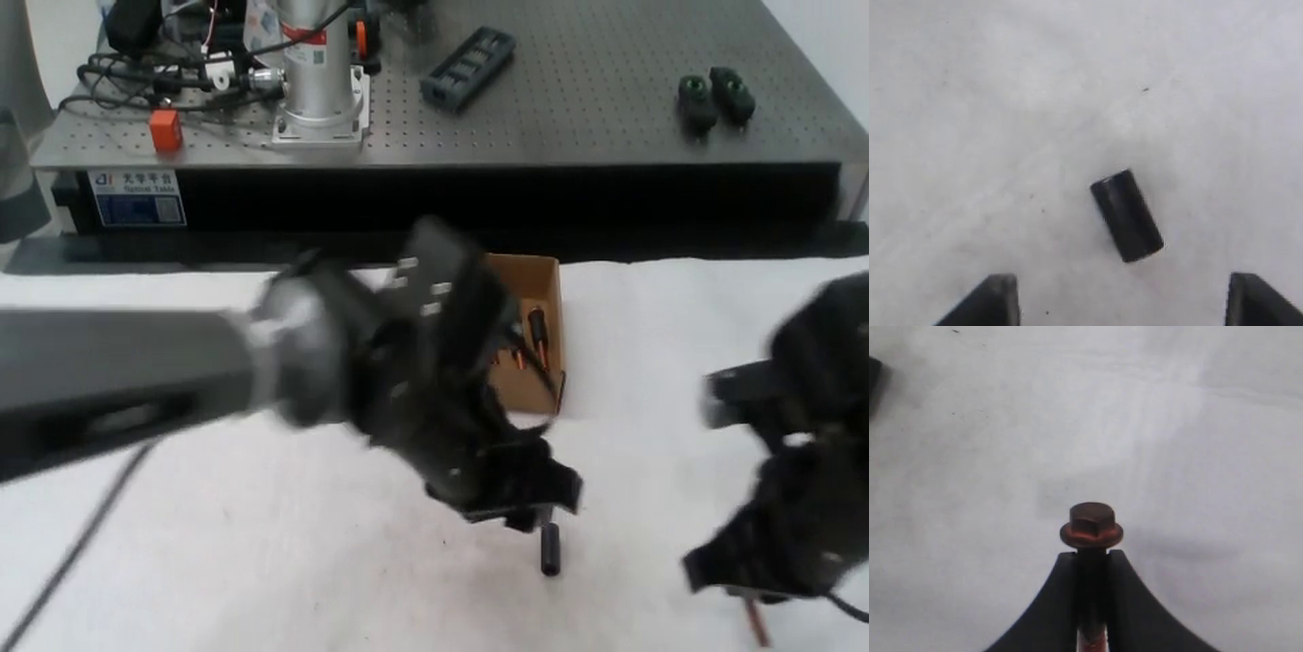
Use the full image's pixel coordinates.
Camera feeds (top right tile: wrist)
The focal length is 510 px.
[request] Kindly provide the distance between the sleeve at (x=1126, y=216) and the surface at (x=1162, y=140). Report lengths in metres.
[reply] around 0.047m
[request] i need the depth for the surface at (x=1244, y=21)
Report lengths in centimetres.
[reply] around 27.5cm
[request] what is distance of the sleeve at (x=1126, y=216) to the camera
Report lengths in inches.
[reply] around 8.4in
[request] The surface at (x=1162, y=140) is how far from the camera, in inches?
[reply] around 9.5in
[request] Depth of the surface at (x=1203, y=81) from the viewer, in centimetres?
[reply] around 25.7cm
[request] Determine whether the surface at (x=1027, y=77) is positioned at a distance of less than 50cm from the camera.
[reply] yep
